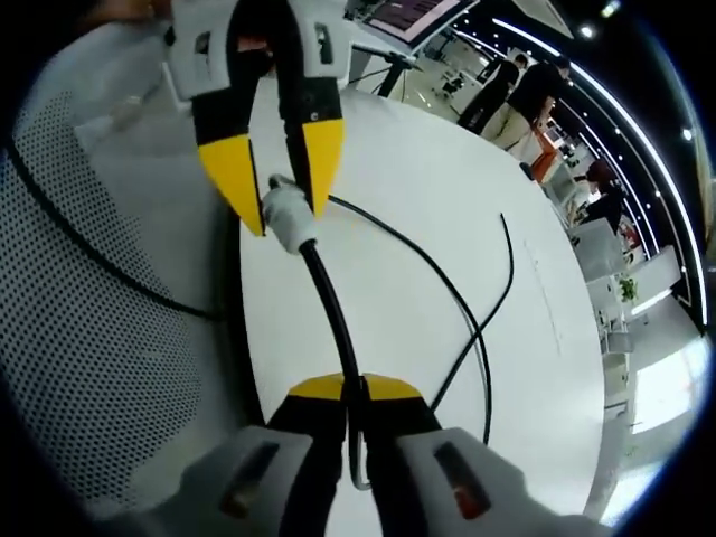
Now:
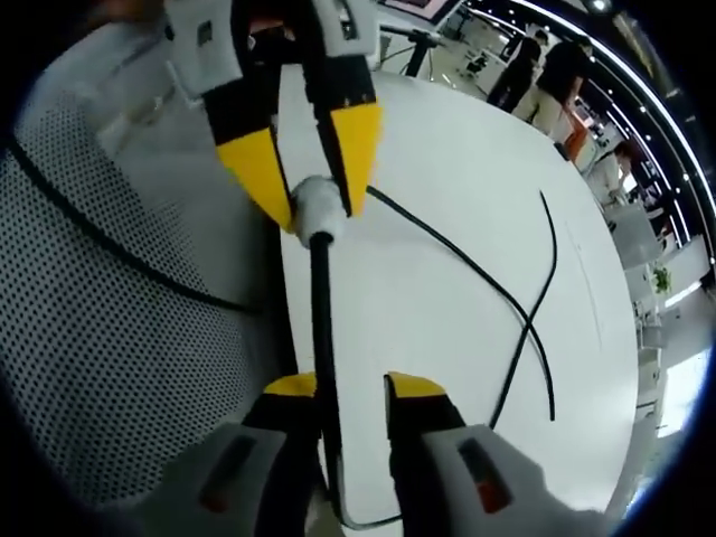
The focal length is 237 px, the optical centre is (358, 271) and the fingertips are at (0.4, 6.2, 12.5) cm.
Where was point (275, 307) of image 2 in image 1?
[231, 313]
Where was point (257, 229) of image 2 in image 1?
[218, 238]
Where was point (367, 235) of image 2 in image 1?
[330, 240]
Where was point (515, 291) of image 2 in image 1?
[467, 303]
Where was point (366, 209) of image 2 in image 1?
[326, 217]
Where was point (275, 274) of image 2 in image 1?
[233, 282]
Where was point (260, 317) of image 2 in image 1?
[218, 321]
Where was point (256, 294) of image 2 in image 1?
[212, 301]
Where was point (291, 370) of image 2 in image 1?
[247, 375]
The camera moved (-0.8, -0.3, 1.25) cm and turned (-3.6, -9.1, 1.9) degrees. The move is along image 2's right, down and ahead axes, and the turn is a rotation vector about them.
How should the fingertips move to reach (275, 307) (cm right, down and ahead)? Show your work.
Same point in image 1: (231, 313)
Lens distortion: too large to triangulate
Estimated depth ≈ 19.6 cm
Right of the camera ≈ -7.2 cm
Down from the camera ≈ 3.1 cm
Offset = (right, down, depth) - fingertips = (-7.2, 3.1, 19.6) - (0.4, 6.2, 12.5) = (-7.6, -3.1, 7.1) cm
Between the fingers? no
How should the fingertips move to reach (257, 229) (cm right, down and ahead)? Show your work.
Same point in image 1: (218, 238)
Lens distortion: too large to triangulate
Estimated depth ≈ 21.4 cm
Right of the camera ≈ -9.8 cm
Down from the camera ≈ -4.1 cm
Offset = (right, down, depth) - fingertips = (-9.8, -4.1, 21.4) - (0.4, 6.2, 12.5) = (-10.2, -10.3, 8.9) cm
Between the fingers? no
